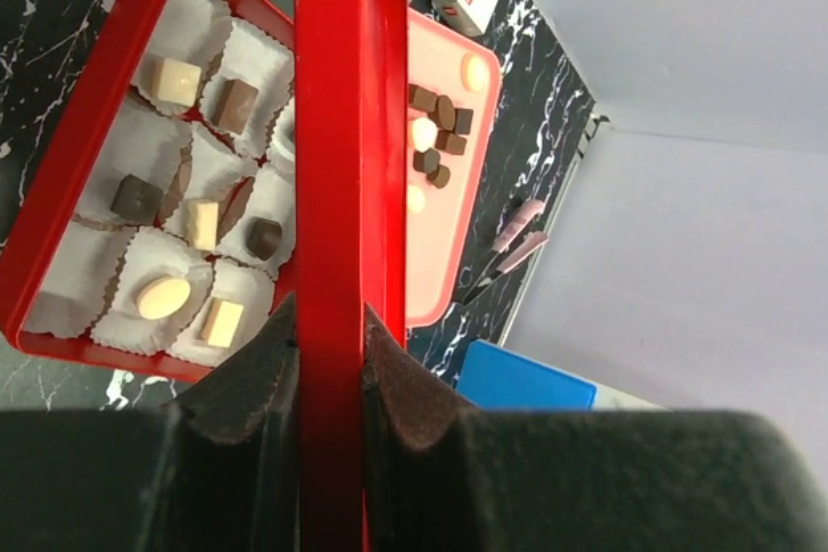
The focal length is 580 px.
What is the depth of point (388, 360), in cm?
9.7
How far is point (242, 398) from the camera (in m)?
0.080
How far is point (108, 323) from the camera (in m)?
0.387
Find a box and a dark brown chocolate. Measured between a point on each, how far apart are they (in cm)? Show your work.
Box: at (463, 1), depth ≈ 52.4 cm
Dark brown chocolate: at (238, 94), depth ≈ 40.7 cm
Gap across the image ≈ 21.9 cm
Depth gap = 52.4 - 40.7 = 11.7 cm
Straight-line distance = √(gap across the image² + depth gap²) = √(21.9² + 11.7²) = 24.8 cm
